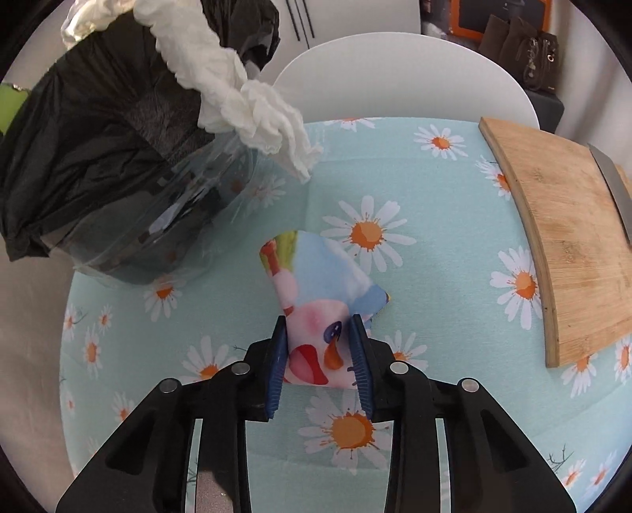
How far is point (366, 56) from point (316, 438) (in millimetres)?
406

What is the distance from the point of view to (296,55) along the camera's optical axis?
9.46 inches

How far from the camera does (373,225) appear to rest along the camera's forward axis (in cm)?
17.5

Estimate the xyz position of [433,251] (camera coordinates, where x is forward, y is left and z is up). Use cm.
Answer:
(15.8, -8.4, 0.7)

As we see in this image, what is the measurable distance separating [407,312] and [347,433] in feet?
0.285

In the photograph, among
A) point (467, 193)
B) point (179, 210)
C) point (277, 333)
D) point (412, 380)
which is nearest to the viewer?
point (412, 380)

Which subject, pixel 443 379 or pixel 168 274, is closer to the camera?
pixel 443 379

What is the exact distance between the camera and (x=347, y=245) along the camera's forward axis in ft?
0.569

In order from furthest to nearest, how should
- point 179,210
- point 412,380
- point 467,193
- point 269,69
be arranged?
point 269,69 → point 467,193 → point 179,210 → point 412,380

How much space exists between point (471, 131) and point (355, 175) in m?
0.152

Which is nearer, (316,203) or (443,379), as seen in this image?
(443,379)

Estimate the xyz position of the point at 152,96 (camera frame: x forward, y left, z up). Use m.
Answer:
(0.064, 0.066, 0.067)

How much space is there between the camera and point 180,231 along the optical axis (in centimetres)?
14.1

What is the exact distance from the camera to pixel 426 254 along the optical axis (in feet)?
0.519

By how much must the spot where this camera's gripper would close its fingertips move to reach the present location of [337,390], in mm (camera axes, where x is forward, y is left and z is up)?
(7, -13, -43)

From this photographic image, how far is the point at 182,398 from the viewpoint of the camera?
6.3 centimetres

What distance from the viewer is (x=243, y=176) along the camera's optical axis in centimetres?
16.0

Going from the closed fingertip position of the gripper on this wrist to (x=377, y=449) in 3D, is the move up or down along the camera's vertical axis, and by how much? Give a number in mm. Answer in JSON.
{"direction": "down", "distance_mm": 80}

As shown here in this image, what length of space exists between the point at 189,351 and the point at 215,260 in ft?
0.259

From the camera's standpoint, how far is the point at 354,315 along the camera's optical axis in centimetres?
11.5

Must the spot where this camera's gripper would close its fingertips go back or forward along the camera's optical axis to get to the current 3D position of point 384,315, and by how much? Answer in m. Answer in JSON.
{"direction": "forward", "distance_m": 0.020}

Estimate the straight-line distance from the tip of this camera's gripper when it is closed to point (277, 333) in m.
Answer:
0.032

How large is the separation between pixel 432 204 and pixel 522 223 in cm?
8.7

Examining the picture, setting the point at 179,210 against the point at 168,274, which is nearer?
the point at 179,210

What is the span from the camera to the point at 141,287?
0.201m

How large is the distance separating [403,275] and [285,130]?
11.7cm

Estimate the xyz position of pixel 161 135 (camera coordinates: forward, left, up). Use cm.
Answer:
(8.0, 6.7, 5.5)
